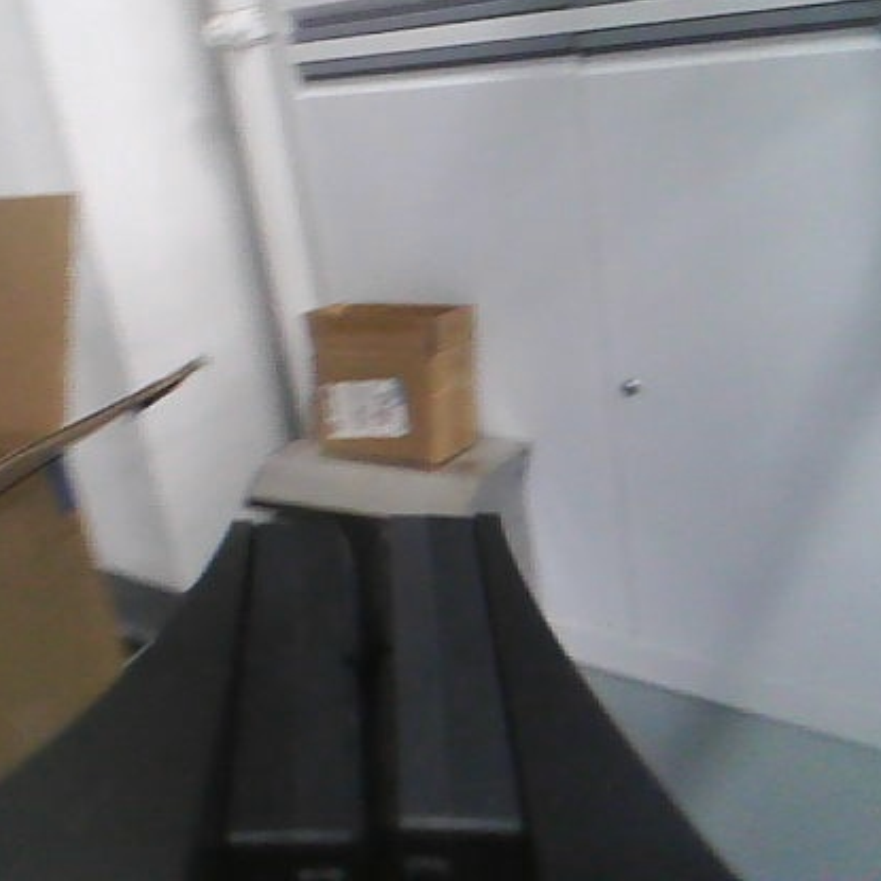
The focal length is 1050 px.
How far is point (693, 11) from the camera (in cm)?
111.6
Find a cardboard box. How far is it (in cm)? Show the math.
Position in the image: (393, 361)
Edge pixels: (317, 388), (474, 381)
Apparent span = √((474 - 317)² + (388 - 381)²) = 157 px
Actual span ≈ 21.9 cm
Depth = focal length · actual span / apparent span = 1050 · 21.9 / 157 = 146.5 cm
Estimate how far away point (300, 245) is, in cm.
157.8
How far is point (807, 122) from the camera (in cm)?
107.1
